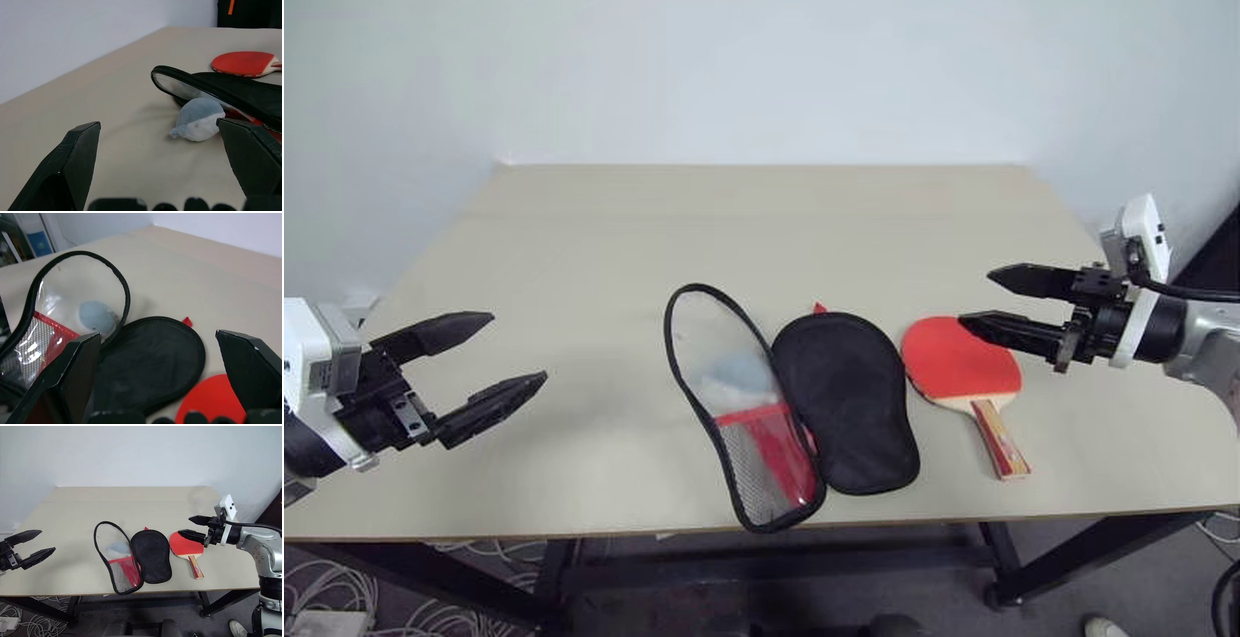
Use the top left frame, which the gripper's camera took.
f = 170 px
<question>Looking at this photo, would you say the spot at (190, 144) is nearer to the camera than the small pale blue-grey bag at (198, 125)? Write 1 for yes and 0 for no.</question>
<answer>0</answer>
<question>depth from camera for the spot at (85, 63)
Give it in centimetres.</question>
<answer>Roughly 67.3 centimetres.</answer>
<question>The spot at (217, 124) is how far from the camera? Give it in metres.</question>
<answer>Roughly 0.112 metres.</answer>
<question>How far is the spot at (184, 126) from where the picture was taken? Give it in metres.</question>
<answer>Roughly 0.221 metres.</answer>
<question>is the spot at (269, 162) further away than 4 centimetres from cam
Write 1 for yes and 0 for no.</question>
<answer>1</answer>
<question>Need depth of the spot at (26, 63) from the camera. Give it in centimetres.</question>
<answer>Roughly 53.7 centimetres.</answer>
